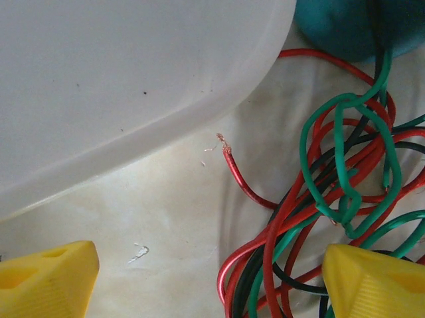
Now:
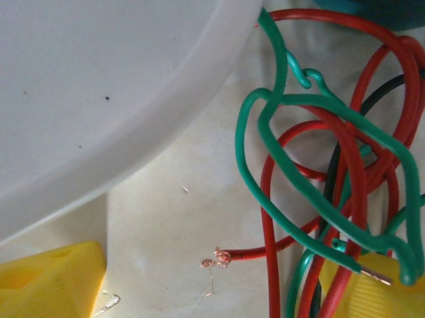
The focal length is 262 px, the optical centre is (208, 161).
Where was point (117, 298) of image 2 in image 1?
[146, 249]
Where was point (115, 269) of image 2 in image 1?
[145, 226]
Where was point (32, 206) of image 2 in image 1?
[77, 172]
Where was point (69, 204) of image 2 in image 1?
[108, 172]
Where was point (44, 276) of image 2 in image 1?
on the gripper
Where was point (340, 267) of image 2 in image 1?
on the gripper
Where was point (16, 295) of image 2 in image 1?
on the gripper
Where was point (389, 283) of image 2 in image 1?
on the gripper
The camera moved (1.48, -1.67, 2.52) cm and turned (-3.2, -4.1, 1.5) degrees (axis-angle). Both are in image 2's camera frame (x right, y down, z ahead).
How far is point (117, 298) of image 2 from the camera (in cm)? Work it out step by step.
In image 1: (146, 249)
Lens distortion: small
Without the rotation = (146, 249) rotated by (3.2, 4.1, -1.5) degrees = (168, 233)
Shift in y = 233 - 298 = -65 px
Pixels from centre = 233 - 161 = 72 px
Depth = (focal length * move down - pixels from centre * move ahead) / shift = (262 * (-1.67) - 72 * 2.52) / (-65) = (-437.54 - 181.44) / (-65) = -618.98 / (-65) = 9.5 cm
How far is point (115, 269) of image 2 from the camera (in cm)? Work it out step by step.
In image 1: (145, 226)
Lens distortion: small
Without the rotation = (145, 226) rotated by (3.2, 4.1, -1.5) degrees = (167, 211)
Shift in y = 211 - 269 = -58 px
Pixels from centre = 211 - 161 = 50 px
Depth = (focal length * move down - pixels from centre * move ahead) / shift = (262 * (-1.67) - 50 * 2.52) / (-58) = (-437.54 - 126) / (-58) = -563.54 / (-58) = 9.7 cm
